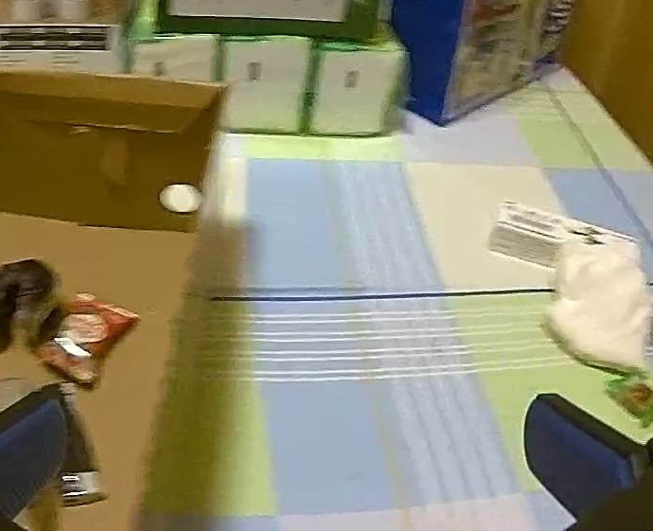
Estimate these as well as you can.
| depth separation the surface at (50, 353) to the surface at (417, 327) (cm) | 8.6 |
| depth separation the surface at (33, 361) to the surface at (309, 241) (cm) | 13.5 |
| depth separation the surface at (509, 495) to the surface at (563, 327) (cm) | 9.7 |
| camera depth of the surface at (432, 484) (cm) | 39.7 |
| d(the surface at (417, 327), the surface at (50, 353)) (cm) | 25.0 |
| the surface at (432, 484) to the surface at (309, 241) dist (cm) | 22.8 |
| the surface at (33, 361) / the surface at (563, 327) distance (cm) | 36.6 |
